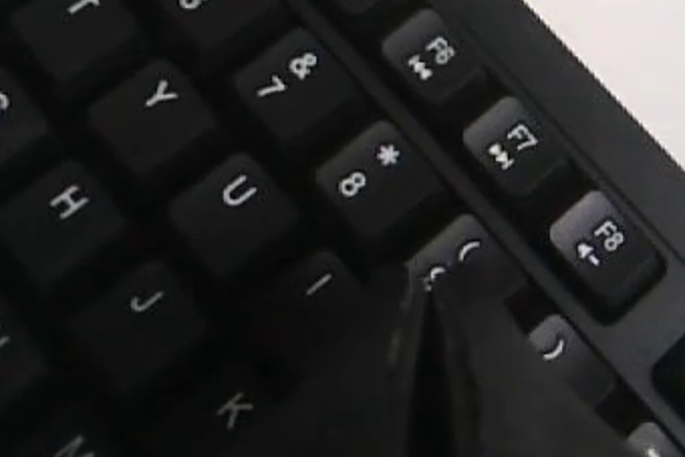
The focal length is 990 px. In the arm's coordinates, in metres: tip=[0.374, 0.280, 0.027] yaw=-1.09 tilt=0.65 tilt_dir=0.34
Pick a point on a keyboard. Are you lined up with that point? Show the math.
Keyboard: pixel (140, 63)
Going straight down, the gripper lands at: (405, 392)
Error right in the image ≈ -0.040 m
Error up in the image ≈ 0.048 m
Image right, in the arm's axes = (cos(yaw), sin(yaw)) = (cos(-1.09), sin(-1.09)) = (0.462, -0.887)
Image up, in the arm's axes = (-sin(yaw), cos(yaw)) = (0.887, 0.462)
Move = error right × image right + error up × image up = -0.040 × (0.462, -0.887) + 0.048 × (0.887, 0.462) = (0.024, 0.058) m
Goal = tip + move = (0.374, 0.280) + (0.024, 0.058) = (0.398, 0.338) m
Length of the move = √(0.024² + 0.058²) = 0.063 m
Lined up (within 0.02 m)? 0.063 ≥ 0.02, so no
